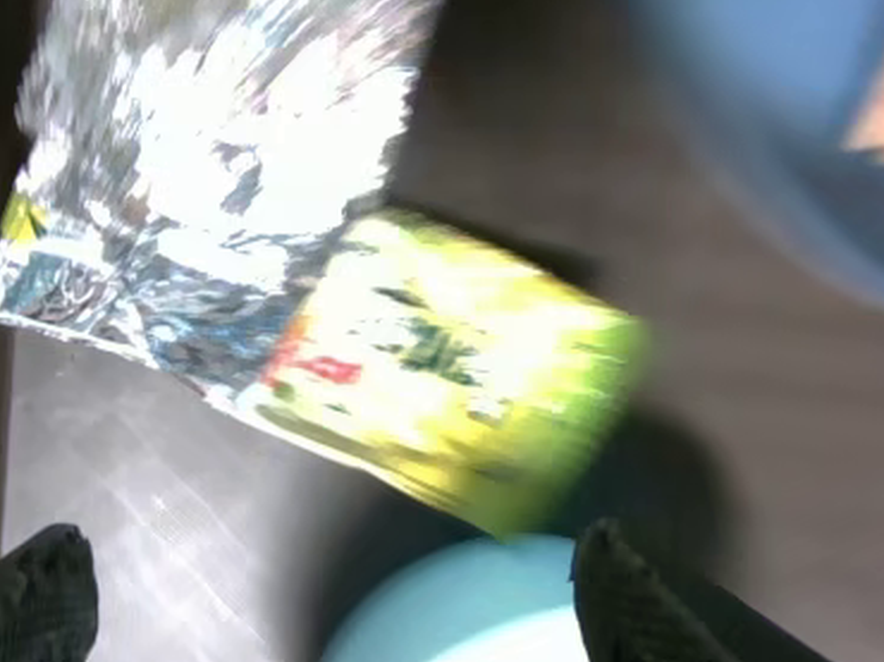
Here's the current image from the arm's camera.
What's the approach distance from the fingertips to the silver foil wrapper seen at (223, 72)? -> Roughly 0.06 m.
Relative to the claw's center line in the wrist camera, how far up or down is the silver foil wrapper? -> Up 0.05 m.
